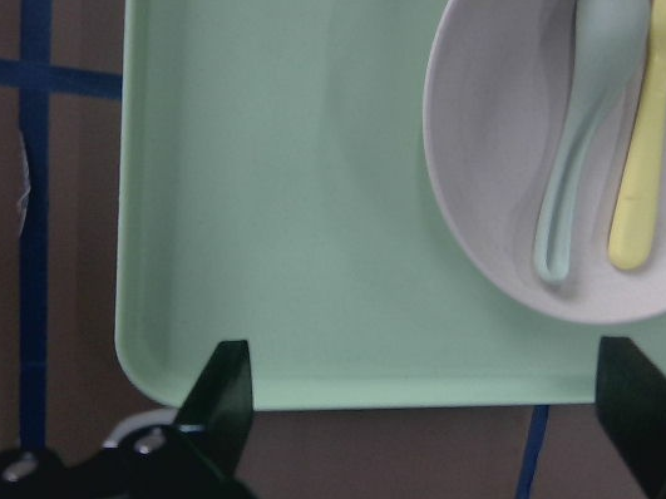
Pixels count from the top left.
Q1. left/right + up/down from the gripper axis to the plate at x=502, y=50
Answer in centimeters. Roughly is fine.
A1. 4 centimeters to the right, 9 centimeters up

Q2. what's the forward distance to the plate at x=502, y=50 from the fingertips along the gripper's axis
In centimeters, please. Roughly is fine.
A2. about 12 centimeters

